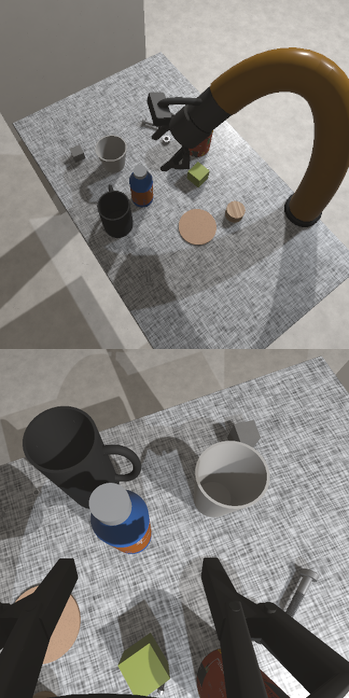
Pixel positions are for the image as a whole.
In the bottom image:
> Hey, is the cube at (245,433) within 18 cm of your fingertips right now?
no
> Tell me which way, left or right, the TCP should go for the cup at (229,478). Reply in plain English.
In this image, the cup at (229,478) sits on the gripper's right.
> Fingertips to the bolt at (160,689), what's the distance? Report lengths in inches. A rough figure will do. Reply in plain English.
From the end effector fingertips to the bolt at (160,689) it is 8 in.
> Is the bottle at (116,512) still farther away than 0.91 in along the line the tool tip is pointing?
yes
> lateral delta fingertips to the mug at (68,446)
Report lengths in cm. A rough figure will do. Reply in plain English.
The lateral offset of the mug at (68,446) from the gripper fingertips is 10 cm to the left.
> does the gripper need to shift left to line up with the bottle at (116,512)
yes
